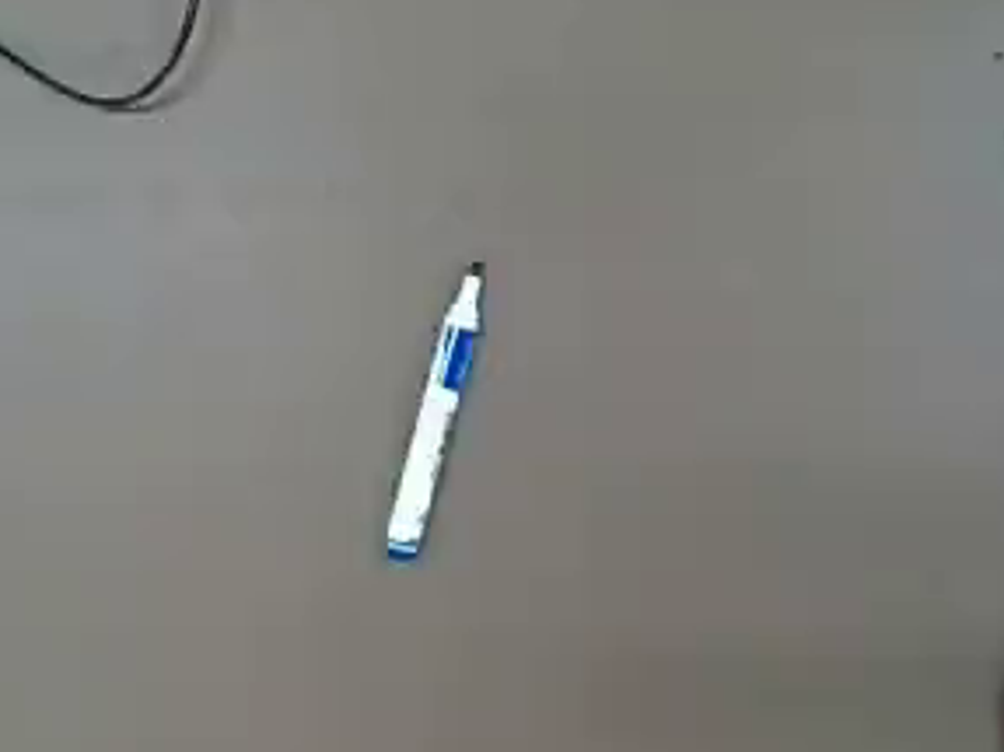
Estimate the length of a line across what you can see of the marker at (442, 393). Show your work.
Real size ≈ 13.7 cm
Edges: (397, 562), (477, 265)
Size in pixels = sqrt((477 - 397)^2 + (562 - 265)^2) = 308 px
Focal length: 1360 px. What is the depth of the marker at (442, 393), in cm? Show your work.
Distance from the camera = focal length * real size / size in pixels = 1360 * 13.7 / 308 = 60.5 cm
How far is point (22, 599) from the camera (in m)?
0.630
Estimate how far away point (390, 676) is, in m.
0.626
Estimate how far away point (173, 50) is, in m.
0.604
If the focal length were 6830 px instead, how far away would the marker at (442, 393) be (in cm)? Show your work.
Distance from the camera = focal length * real size / size in pixels = 6830 * 13.7 / 308 = 303.8 cm
